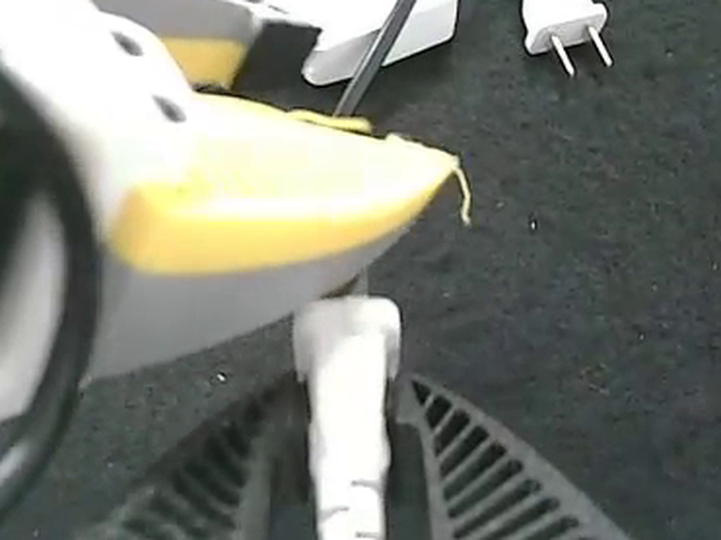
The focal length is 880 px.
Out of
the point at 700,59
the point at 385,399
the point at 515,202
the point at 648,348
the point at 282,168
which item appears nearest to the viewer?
the point at 282,168

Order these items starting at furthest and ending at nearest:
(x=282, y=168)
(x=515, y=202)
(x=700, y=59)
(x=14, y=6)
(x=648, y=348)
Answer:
(x=700, y=59) > (x=515, y=202) > (x=648, y=348) > (x=282, y=168) > (x=14, y=6)

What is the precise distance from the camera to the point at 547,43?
0.263 meters

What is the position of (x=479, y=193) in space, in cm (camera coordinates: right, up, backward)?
(3.3, 2.1, -24.2)

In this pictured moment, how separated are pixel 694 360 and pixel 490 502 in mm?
140

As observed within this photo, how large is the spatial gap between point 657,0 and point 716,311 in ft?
0.361

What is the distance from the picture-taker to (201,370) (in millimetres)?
217

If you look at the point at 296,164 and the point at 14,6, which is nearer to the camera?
the point at 14,6

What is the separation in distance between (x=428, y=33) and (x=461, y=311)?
3.36 inches

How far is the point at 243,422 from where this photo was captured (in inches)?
4.44

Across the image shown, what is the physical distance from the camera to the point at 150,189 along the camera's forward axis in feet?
0.259

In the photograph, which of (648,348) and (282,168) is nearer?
(282,168)

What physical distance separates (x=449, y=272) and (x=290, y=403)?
118 millimetres

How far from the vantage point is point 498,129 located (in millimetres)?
253

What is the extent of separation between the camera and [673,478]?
20.5 cm

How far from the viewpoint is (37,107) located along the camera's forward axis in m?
0.072

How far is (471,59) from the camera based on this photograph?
26.4 cm

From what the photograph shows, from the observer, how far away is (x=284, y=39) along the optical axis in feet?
0.467

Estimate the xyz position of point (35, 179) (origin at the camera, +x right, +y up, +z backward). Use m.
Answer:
(-0.026, 0.007, -0.073)

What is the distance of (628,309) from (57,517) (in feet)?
0.480

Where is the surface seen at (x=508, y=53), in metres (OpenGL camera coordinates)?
(0.045, 0.066, -0.266)

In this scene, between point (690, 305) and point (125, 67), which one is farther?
point (690, 305)

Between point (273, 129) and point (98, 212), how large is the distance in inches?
1.17
